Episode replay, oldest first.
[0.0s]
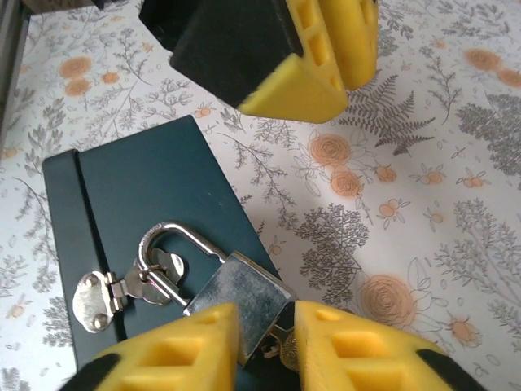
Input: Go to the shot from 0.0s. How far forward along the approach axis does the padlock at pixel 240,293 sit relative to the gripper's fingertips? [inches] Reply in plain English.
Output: The padlock at pixel 240,293: 0.5 inches.
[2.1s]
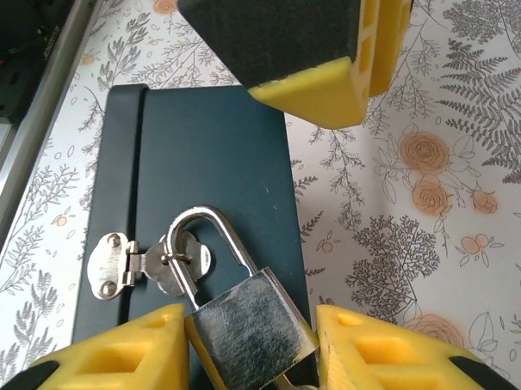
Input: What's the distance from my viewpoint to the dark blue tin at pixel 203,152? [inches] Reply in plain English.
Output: Estimated at 5.3 inches.
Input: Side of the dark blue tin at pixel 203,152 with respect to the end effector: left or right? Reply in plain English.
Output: That's left.
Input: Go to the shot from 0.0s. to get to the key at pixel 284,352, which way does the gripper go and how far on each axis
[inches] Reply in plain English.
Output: The move is 0.2 inches to the right, 0.7 inches down and 0.1 inches forward.
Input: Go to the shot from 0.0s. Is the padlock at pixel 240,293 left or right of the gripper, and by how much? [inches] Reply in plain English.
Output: 0.3 inches to the left to line up with the padlock at pixel 240,293.
